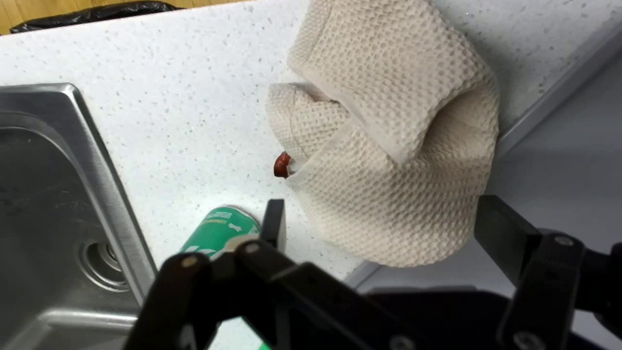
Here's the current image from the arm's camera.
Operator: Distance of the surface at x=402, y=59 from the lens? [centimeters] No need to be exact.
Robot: 21 cm.
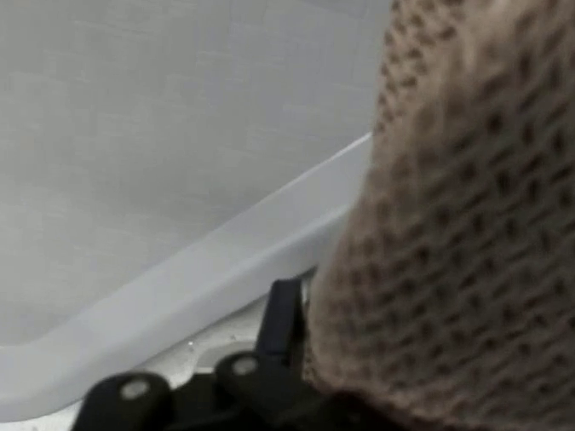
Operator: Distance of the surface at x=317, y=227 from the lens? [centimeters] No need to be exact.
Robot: 16 cm.
